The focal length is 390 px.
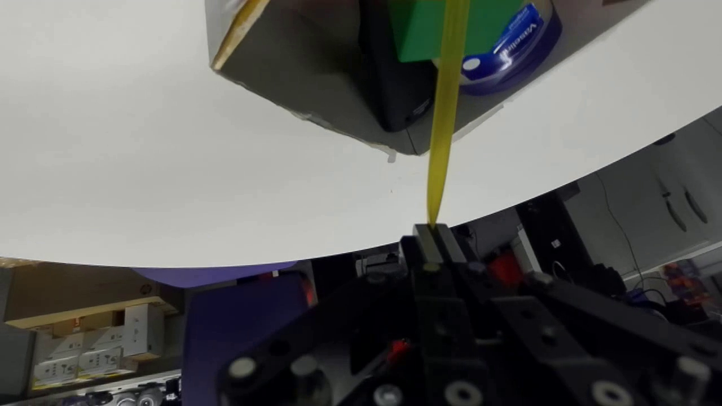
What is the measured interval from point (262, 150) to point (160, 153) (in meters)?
0.10

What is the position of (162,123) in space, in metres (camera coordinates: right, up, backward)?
(-0.173, 0.071, -0.346)

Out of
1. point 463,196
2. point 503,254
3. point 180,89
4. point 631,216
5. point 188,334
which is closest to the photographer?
point 180,89

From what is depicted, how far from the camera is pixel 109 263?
572 mm

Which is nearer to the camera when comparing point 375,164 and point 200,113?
point 200,113

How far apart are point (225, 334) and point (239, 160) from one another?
102.0 centimetres

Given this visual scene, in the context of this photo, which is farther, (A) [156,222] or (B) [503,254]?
(B) [503,254]

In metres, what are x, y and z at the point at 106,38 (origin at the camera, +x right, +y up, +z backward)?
(-0.171, 0.113, -0.266)

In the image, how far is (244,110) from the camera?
1.164ft

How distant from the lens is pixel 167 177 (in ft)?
1.38

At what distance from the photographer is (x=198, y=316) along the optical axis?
129.9 centimetres

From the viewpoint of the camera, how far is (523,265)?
342.0cm

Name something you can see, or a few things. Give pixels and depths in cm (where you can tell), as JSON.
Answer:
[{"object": "squarish pale cardboard box", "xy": [308, 79], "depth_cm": 25.0}, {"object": "slim yellow plastic-looking straw", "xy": [446, 107]}]

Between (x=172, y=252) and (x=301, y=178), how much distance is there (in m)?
0.26

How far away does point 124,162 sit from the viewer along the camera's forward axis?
1.251ft

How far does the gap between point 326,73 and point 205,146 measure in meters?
0.18

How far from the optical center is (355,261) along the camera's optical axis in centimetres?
198.6

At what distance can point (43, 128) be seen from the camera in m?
0.32
